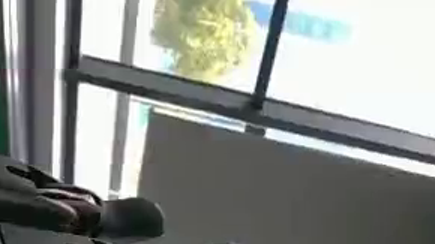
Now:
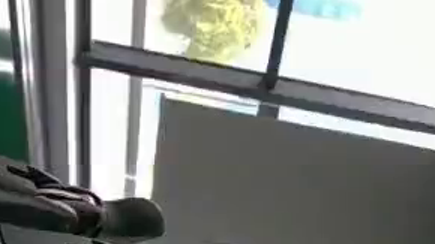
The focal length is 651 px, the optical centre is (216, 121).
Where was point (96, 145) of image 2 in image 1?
[81, 159]
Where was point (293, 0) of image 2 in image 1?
[283, 21]
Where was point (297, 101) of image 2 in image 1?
[284, 123]
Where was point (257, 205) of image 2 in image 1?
[240, 225]
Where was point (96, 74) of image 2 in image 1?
[84, 88]
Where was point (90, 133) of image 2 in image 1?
[76, 146]
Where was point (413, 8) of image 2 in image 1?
[402, 34]
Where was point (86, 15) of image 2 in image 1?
[75, 29]
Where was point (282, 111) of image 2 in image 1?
[269, 132]
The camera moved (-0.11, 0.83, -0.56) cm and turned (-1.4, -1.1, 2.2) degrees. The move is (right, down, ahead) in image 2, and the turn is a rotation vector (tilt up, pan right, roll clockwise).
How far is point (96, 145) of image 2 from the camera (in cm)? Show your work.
Same point in image 1: (81, 159)
Lens distortion: small
With the camera's turn undone = (81, 159) rotated by (1.4, 1.1, -2.2) degrees = (95, 148)
Disparity in y = 148 - 145 = 3 px, too small to triangulate
Depth by eye ≈ 399.3 cm
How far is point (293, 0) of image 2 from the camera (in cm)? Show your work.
Same point in image 1: (283, 21)
Lens distortion: small
With the camera's turn undone = (283, 21) rotated by (1.4, 1.1, -2.2) degrees = (292, 2)
Disparity in y = 2 - 0 = 2 px, too small to triangulate
Depth by eye ≈ 333.5 cm
